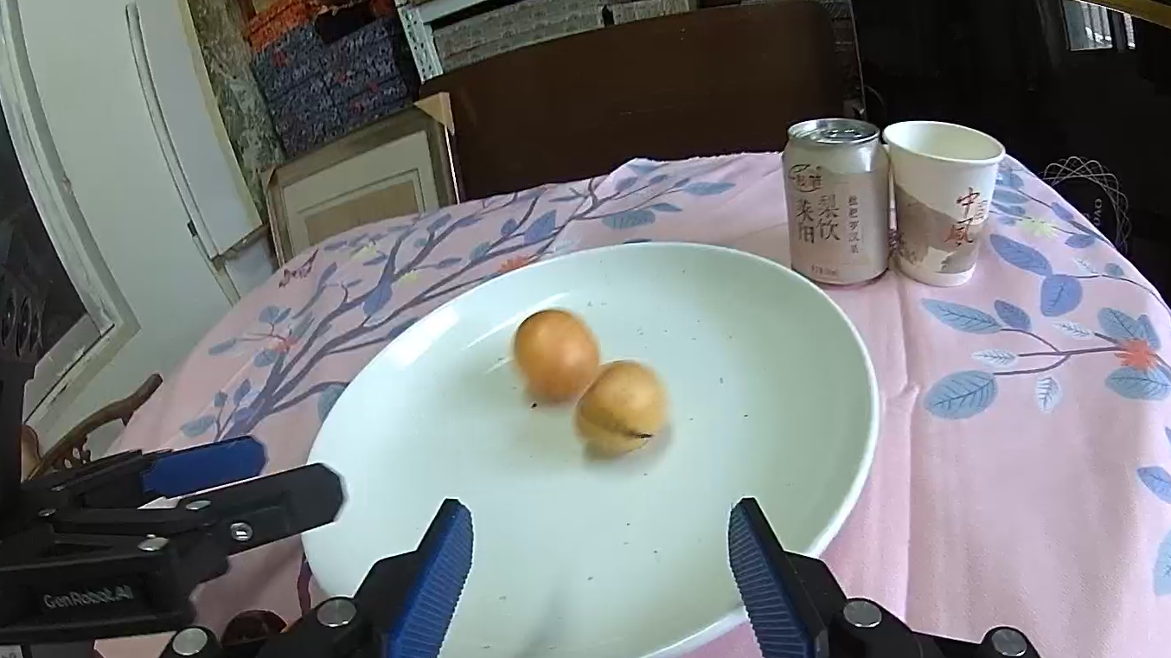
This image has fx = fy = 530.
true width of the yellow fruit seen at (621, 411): 40 mm
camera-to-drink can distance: 250 mm
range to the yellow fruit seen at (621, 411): 206 mm
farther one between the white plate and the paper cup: the paper cup
